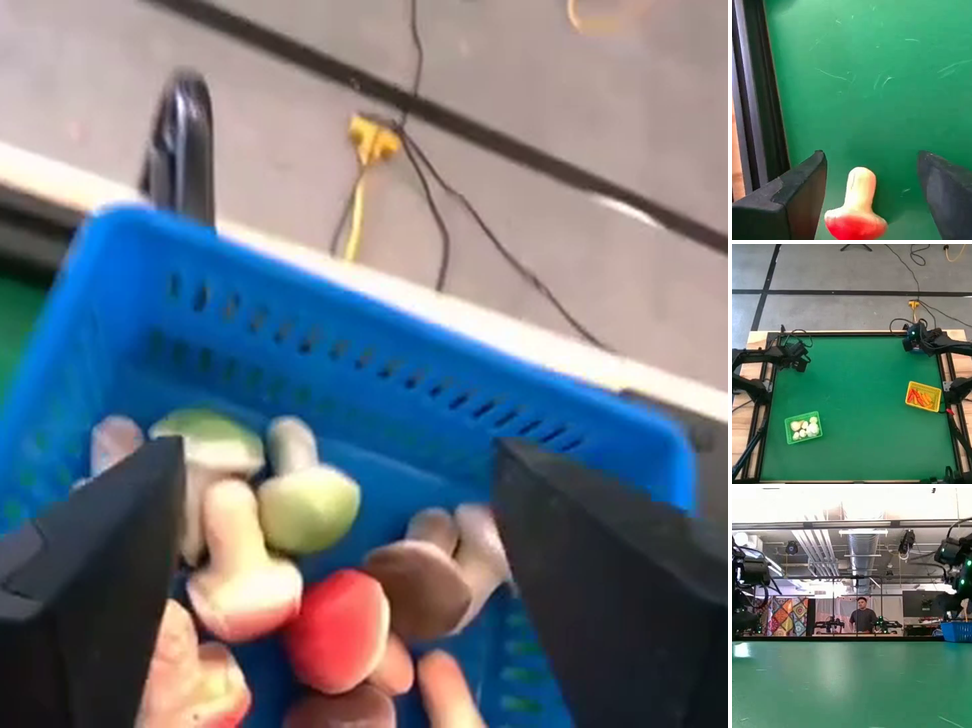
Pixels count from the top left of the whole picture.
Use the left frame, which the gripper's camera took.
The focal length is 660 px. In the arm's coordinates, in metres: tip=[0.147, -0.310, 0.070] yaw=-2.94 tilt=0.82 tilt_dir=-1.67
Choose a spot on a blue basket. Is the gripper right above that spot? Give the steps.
Blue basket: at (316, 385)
Where the gripper would land: (266, 529)
Error right in the picture ≈ 0.013 m
Error up in the picture ≈ 0.037 m
Picture right, in the arm's axes = (cos(yaw), sin(yaw)) = (cos(-2.94), sin(-2.94)) = (-0.980, -0.200)
Picture up, in the arm's axes = (-sin(yaw), cos(yaw)) = (0.200, -0.980)
Move = error right × picture right + error up × picture up = 0.013 × (-0.980, -0.200) + 0.037 × (0.200, -0.980) = (-0.005, -0.039) m
Target = tip + move = (0.147, -0.310) + (-0.005, -0.039) = (0.142, -0.349) m
Length of the move = √((-0.005)² + (-0.039)²) = 0.039 m
Lined up (within 0.02 m)? 0.039 ≥ 0.02, so no
